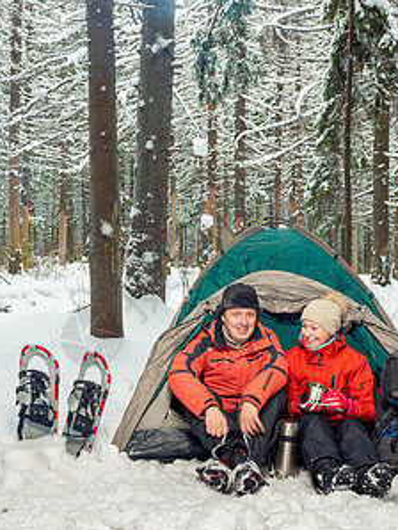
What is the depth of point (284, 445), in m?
3.029
